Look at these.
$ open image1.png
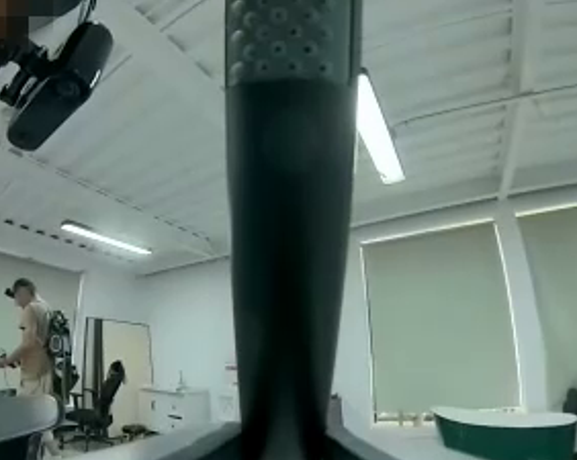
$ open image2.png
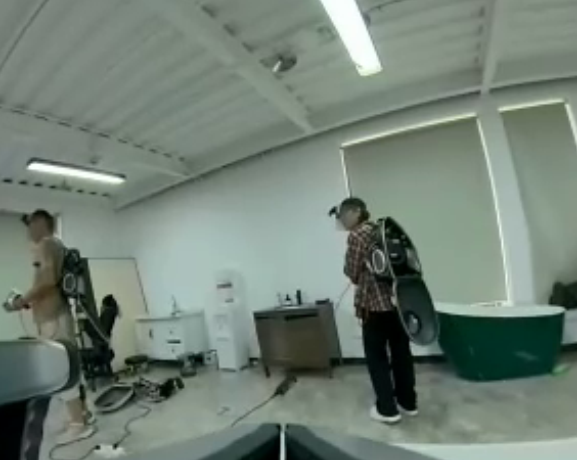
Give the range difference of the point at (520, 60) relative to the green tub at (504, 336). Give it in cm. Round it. ~41 centimeters.
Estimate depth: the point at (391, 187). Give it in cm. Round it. ~352 centimeters.
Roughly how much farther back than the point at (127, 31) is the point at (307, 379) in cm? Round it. ~105 centimeters.
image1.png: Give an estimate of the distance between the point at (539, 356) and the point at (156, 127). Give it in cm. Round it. ~414 centimeters.
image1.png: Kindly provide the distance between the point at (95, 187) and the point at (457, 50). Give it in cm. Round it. ~356 centimeters.
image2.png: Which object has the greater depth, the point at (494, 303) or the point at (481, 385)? The point at (494, 303).
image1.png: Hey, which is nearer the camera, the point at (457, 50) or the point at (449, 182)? The point at (457, 50).
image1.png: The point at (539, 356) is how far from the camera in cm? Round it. ~244 centimeters.
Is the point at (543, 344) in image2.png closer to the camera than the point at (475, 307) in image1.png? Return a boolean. True
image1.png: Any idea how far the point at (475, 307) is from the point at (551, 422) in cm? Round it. ~140 centimeters.
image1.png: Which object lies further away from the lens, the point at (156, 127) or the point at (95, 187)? The point at (95, 187).
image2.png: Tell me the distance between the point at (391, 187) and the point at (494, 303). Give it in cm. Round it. ~171 centimeters.
